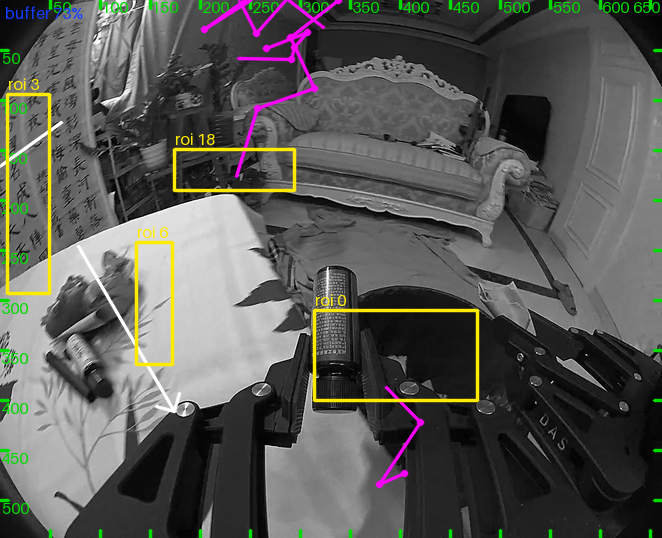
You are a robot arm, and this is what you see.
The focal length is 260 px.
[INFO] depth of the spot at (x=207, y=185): 51 in
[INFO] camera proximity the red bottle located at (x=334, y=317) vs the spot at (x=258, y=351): the red bottle located at (x=334, y=317)
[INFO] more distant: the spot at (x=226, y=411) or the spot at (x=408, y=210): the spot at (x=408, y=210)
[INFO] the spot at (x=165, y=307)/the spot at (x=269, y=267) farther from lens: the spot at (x=269, y=267)
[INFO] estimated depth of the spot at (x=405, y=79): 62 in
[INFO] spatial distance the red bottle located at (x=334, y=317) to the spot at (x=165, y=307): 7 in
